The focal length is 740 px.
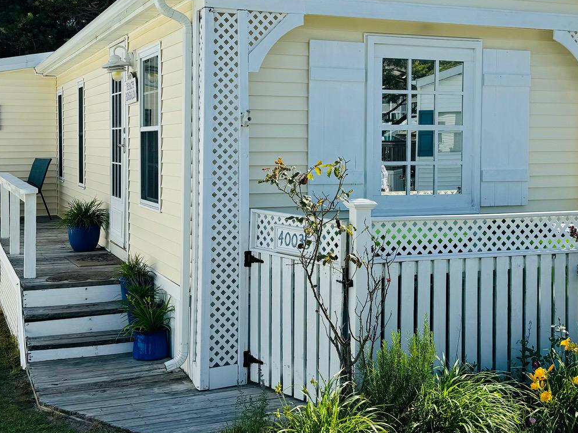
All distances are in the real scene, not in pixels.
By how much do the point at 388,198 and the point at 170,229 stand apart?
71.2 inches

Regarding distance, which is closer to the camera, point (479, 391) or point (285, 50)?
point (479, 391)

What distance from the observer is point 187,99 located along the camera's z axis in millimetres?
5363

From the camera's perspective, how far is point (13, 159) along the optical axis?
12.3 m

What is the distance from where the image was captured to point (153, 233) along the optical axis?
6694 millimetres

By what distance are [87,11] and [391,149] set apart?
14809 mm

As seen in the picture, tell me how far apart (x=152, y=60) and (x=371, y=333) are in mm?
3441

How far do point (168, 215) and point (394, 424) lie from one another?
270 centimetres

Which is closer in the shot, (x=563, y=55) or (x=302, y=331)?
(x=302, y=331)

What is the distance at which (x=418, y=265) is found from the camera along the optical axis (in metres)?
4.99

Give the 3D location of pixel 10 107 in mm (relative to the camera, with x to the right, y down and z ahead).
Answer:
(-4640, -1826, 12219)

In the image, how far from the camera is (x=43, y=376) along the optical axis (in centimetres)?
578

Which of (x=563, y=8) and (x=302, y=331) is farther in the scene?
(x=563, y=8)

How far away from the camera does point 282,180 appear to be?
5570 millimetres

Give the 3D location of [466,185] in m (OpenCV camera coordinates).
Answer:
(1.52, -0.27, 6.25)

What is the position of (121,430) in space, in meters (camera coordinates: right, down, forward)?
(-1.04, 1.32, 4.75)

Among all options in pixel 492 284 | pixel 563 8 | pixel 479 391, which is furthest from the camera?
pixel 563 8

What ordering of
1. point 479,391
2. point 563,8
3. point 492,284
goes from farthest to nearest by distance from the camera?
point 563,8
point 492,284
point 479,391

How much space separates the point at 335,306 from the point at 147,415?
56.8 inches

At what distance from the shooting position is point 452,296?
16.7ft

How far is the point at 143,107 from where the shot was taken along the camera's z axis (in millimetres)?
6994

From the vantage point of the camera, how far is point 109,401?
5.24 meters

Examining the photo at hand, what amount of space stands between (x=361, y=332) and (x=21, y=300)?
128 inches
